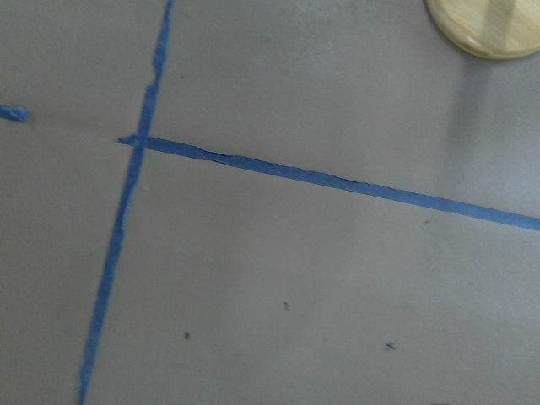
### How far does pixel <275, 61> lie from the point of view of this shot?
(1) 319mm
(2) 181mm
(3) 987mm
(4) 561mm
(1) 319mm

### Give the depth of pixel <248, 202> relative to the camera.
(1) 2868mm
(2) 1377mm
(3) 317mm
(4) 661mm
(3) 317mm

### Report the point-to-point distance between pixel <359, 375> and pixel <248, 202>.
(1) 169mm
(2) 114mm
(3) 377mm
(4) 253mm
(1) 169mm

